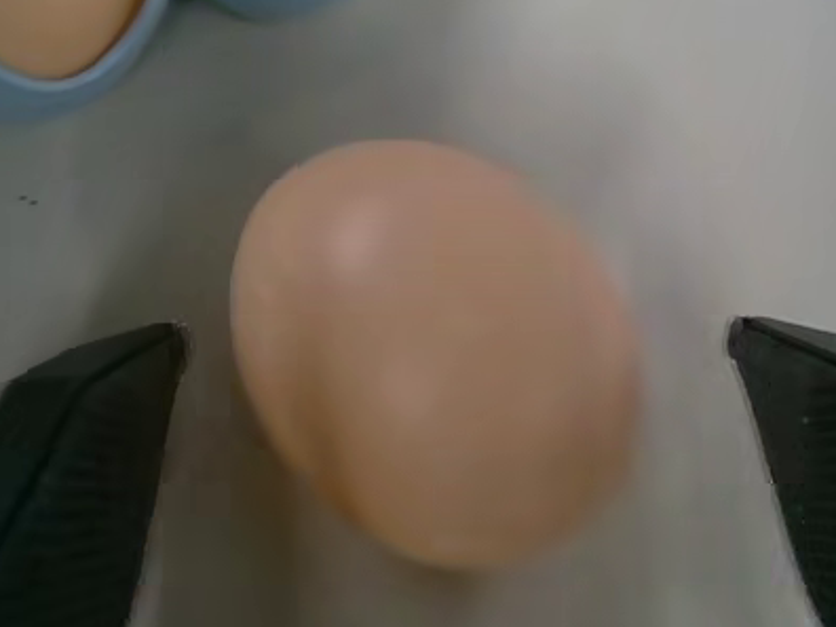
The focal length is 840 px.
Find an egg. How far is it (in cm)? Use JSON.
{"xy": [435, 332], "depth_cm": 8.7}
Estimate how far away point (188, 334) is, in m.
0.100
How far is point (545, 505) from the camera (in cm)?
8.7
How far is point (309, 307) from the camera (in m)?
0.088
